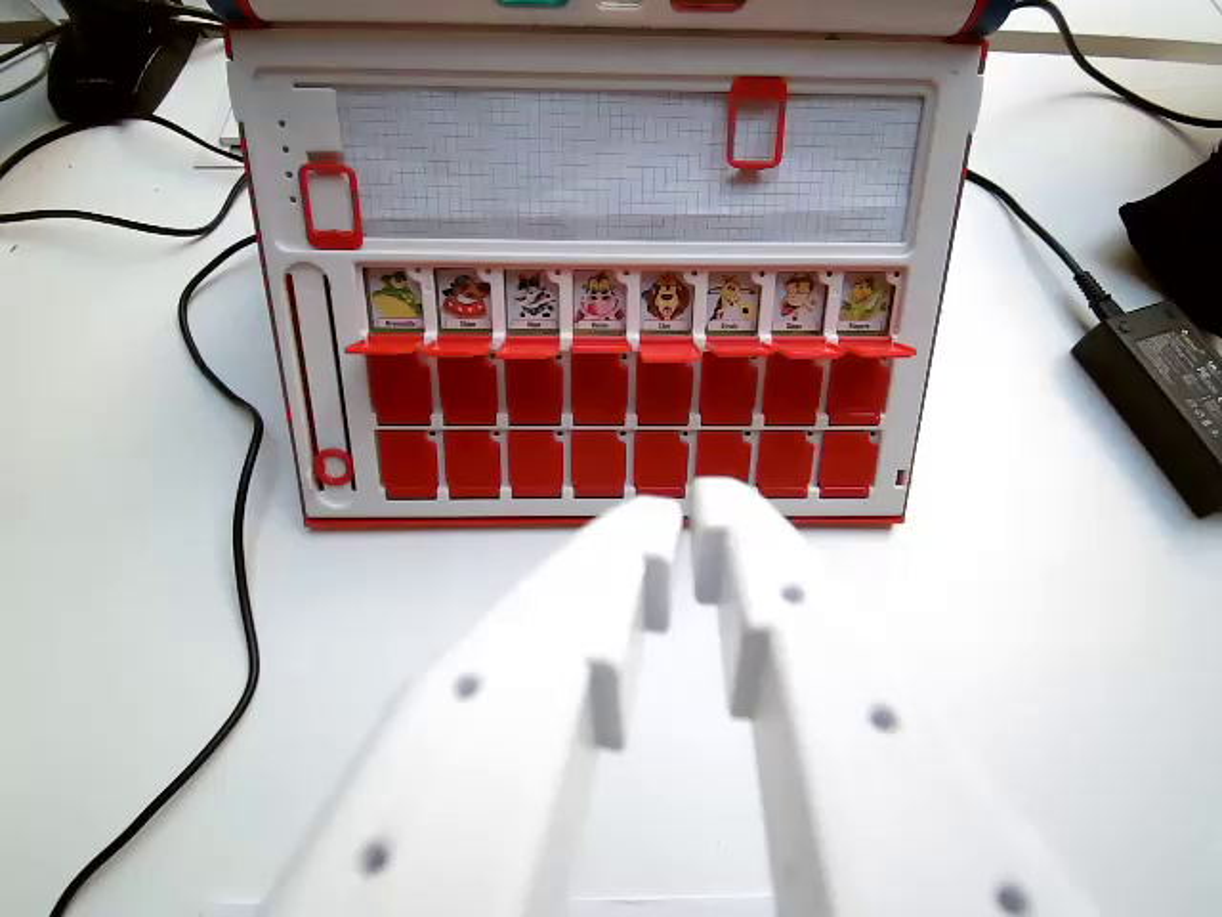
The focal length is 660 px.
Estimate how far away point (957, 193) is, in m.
0.29
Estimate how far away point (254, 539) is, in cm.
33.7
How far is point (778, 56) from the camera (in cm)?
27.1
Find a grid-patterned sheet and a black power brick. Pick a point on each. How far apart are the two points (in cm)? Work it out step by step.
Grid-patterned sheet: at (455, 163), depth: about 28.5 cm
Black power brick: at (1148, 358), depth: about 37.7 cm
Difference across the image: about 37.9 cm
Depth difference = 37.7 - 28.5 = 9.2 cm
Straight-line distance = sqrt(difference across the image^2 + depth difference^2) = sqrt(37.9^2 + 9.2^2) = 39.0 cm
